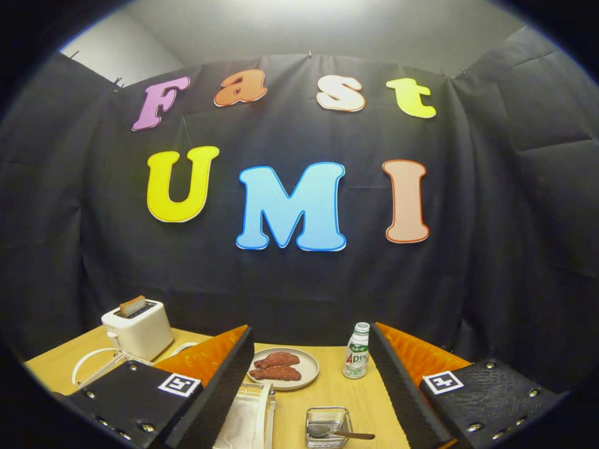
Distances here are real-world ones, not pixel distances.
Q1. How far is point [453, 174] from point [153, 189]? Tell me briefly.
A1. approx 43 in

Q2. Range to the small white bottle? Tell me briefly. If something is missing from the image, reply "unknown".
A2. 18 in from the camera.

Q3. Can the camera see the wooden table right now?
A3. Yes

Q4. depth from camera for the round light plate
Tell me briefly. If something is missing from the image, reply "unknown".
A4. 19 in, roughly.

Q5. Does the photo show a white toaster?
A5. Yes

